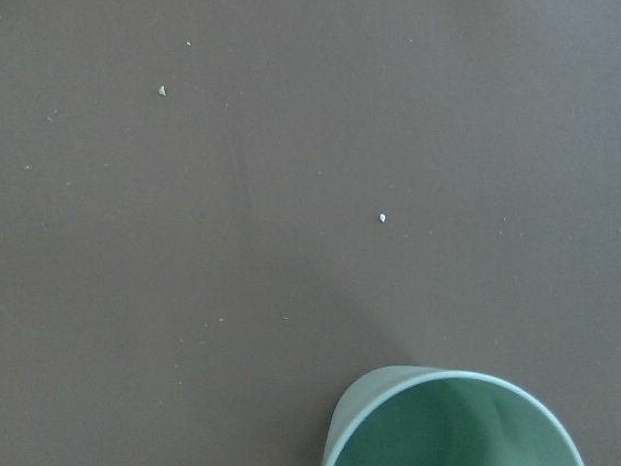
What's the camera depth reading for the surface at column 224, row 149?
9 in
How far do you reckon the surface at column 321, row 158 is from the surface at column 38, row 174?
5 in
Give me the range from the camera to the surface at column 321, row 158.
9 in
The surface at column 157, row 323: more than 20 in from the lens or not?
no
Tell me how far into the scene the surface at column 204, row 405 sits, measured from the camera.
9 in
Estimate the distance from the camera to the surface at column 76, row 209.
9 in
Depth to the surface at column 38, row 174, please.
9 in
